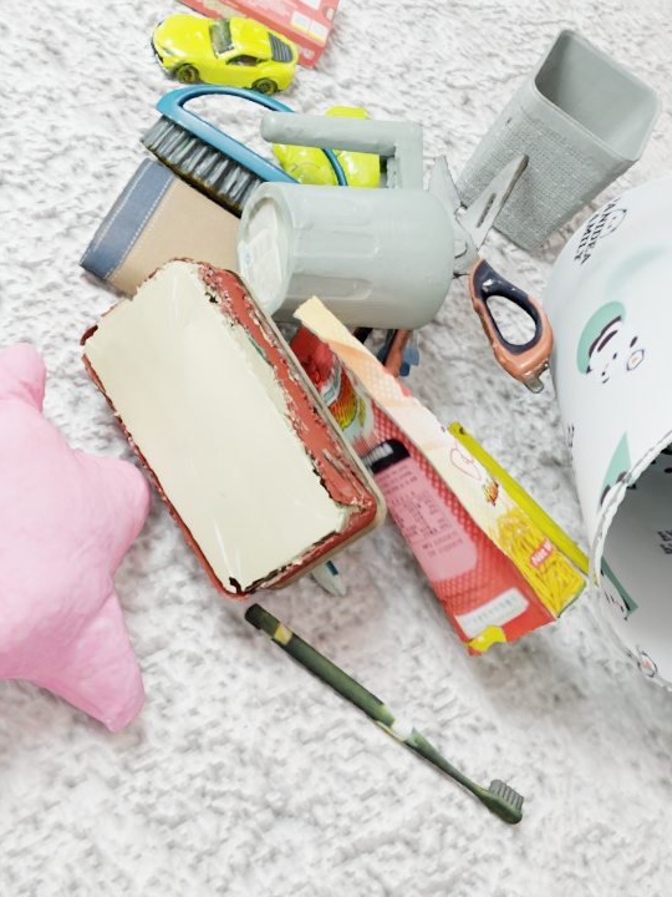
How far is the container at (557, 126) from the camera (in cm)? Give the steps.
Opposite edges: (622, 66), (497, 231)
Actual span parallel to the image plane ≈ 14.7 cm
Apparent span = √((622 − 497)² + (231 − 66)²) = 207 px
Focal length ≈ 1140 px
Depth = focal length × actual span ÷ apparent span = 1140 × 14.7 ÷ 207 = 81.0 cm
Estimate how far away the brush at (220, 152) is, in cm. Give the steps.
Opposite edges: (191, 84), (342, 186)
Actual span parallel to the image plane ≈ 11.4 cm
Apparent span = √((342 − 191)² + (186 − 84)²) = 182 px
Depth = focal length × actual span ÷ apparent span = 1140 × 11.4 ÷ 182 = 71.4 cm
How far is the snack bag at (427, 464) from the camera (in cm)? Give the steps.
Opposite edges: (319, 299), (517, 638)
Actual span parallel to the image plane ≈ 21.7 cm
Apparent span = √((517 − 319)² + (638 − 299)²) = 393 px
Depth = focal length × actual span ÷ apparent span = 1140 × 21.7 ÷ 393 = 62.9 cm
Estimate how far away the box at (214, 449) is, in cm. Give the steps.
Opposite edges: (145, 280), (325, 566)
Actual span parallel to the image plane ≈ 17.6 cm
Apparent span = √((325 − 145)² + (566 − 280)²) = 338 px
Depth = focal length × actual span ÷ apparent span = 1140 × 17.6 ÷ 338 = 59.4 cm
